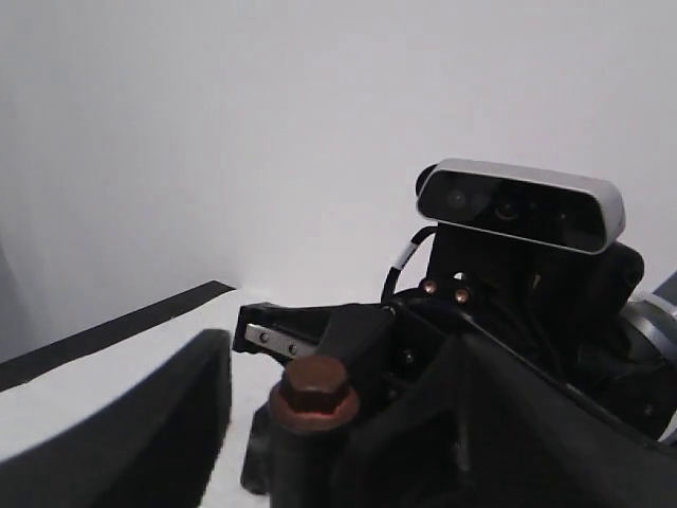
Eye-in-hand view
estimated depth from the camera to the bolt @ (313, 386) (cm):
12
